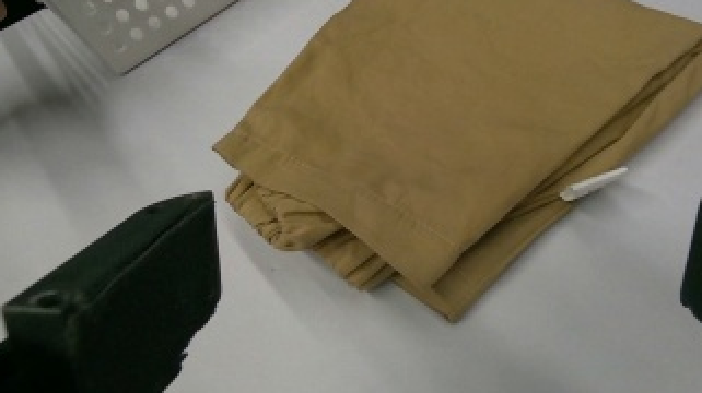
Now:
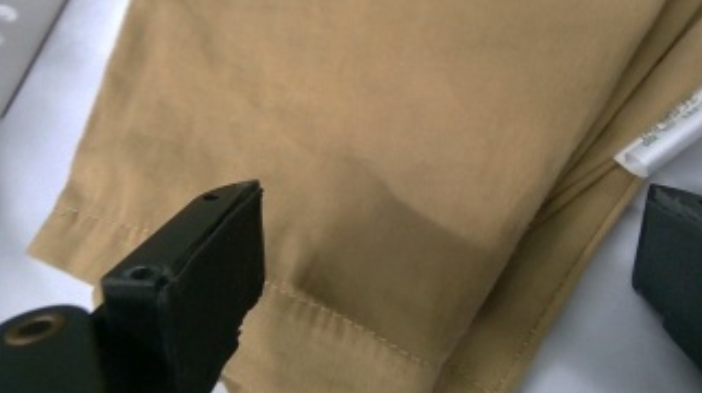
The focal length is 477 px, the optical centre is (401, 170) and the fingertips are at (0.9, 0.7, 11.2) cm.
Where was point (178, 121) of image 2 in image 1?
[321, 110]
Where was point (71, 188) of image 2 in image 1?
[245, 123]
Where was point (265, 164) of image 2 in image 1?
[373, 148]
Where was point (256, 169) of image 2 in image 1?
[367, 149]
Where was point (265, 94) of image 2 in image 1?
[380, 115]
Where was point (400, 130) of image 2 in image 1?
[459, 151]
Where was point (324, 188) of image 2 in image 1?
[410, 166]
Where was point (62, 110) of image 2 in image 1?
[184, 84]
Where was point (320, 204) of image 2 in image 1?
[408, 172]
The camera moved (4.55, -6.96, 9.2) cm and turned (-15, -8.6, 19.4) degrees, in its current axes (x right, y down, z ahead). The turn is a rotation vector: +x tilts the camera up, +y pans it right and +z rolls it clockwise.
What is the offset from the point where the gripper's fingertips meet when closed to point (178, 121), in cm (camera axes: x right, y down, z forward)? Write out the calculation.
In image 1: (321, 110)
Lens distortion: small
Corrected for the turn = (321, 110) rotated by (15, 8.6, -19.4) degrees = (352, 0)
Shift in x = 352 - 178 = 174 px
Pixels from centre = 352 - 401 = -49 px
Depth = (focal length * move right - pixels from centre * move ahead) / shift = (477 * 4.55 - (-49) * 9.2) / 174 = (2170.35 - (-450.8)) / 174 = 2621.15 / 174 = 15.1 cm
Right of the camera = (x - centre x) * depth / focal length = (178 - 401) * 15.1 / 477 = -7.1 cm
Down from the camera = (y - centre y) * depth / focal length = (121 - 170) * 15.1 / 477 = -1.6 cm
From the fingertips = (right, down, depth) - fingertips = (-7.1, -1.6, 15.1) - (0.9, 0.7, 11.2) = (-8.0, -2.3, 3.9) cm
Between the fingers? no
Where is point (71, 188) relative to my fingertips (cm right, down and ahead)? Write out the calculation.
In image 1: (245, 123)
Lens distortion: small
Corrected for the turn = (245, 123) rotated by (15, 8.6, -19.4) degrees = (287, 42)
Shift in x = 287 - 71 = 216 px
Pixels from centre = 287 - 401 = -114 px
Depth = (focal length * move right - pixels from centre * move ahead) / shift = (477 * 4.55 - (-114) * 9.2) / 216 = (2170.35 - (-1048.8)) / 216 = 3219.15 / 216 = 14.9 cm
Right of the camera = (x - centre x) * depth / focal length = (71 - 401) * 14.9 / 477 = -10.3 cm
Down from the camera = (y - centre y) * depth / focal length = (188 - 170) * 14.9 / 477 = 0.6 cm
From the fingertips = (right, down, depth) - fingertips = (-10.3, 0.6, 14.9) - (0.9, 0.7, 11.2) = (-11.2, -0.1, 3.7) cm
Between the fingers? no
